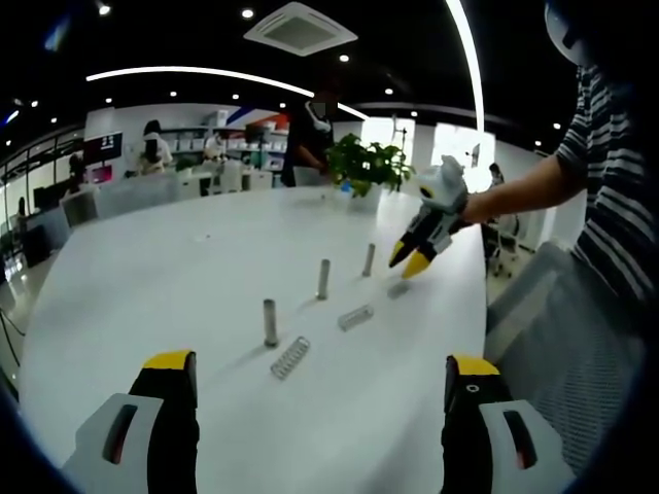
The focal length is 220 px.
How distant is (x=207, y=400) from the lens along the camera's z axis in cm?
14.0

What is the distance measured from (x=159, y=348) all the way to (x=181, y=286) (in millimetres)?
132

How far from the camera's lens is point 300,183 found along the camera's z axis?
1499 mm

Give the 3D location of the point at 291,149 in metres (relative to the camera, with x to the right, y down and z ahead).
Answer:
(-0.229, -0.749, 1.406)

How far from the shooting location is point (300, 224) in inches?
25.06

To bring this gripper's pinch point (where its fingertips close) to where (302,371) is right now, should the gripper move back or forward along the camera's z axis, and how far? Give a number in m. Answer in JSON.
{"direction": "forward", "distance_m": 0.077}

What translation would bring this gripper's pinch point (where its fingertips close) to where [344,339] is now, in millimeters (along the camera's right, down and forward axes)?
(20, 39, 124)

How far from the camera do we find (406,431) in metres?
0.13

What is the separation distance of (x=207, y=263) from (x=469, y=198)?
1.555ft

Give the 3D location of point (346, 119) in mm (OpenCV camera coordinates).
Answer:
(590, -3587, 4947)

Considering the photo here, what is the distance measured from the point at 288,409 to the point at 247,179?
3.12m

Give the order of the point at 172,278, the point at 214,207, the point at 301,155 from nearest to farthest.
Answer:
the point at 172,278
the point at 214,207
the point at 301,155

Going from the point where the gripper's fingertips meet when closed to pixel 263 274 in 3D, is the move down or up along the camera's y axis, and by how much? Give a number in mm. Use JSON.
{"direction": "up", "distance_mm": 27}

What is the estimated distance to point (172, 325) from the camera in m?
0.21

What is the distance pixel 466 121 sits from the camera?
325.6 cm

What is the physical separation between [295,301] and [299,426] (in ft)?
0.59

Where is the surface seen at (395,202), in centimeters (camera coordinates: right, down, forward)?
(43.8, -32.5, 125.4)

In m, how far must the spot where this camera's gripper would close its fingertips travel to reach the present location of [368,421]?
0.10

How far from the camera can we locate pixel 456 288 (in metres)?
0.36

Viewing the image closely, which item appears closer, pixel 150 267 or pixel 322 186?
pixel 150 267

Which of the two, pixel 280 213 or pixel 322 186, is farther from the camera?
pixel 322 186

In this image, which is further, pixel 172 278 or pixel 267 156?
pixel 267 156

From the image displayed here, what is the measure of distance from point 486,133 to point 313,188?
4.39 meters

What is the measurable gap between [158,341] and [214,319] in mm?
82

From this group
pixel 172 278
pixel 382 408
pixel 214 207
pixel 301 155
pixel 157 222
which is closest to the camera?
pixel 382 408

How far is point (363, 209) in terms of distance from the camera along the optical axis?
2.902ft

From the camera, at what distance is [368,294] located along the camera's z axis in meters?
0.33
